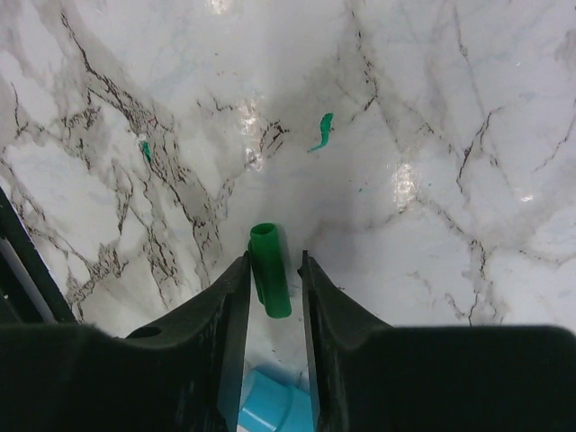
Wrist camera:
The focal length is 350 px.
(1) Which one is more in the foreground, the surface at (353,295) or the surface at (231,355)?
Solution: surface at (231,355)
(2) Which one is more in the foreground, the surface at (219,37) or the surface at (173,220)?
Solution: surface at (219,37)
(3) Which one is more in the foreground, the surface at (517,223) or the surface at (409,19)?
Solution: surface at (409,19)
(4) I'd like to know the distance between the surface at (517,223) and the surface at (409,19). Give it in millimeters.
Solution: 83
